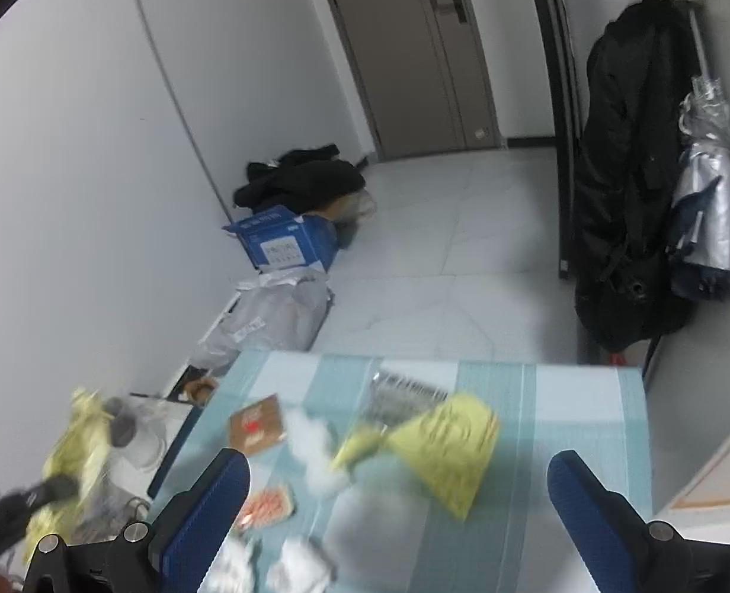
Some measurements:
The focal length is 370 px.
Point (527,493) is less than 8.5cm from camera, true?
nope
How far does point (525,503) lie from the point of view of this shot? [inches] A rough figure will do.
8in
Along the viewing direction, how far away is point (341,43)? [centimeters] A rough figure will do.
193cm
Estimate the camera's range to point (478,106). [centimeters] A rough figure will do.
199cm
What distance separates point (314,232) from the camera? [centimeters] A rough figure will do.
133cm
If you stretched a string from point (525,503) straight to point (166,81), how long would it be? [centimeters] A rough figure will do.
144cm
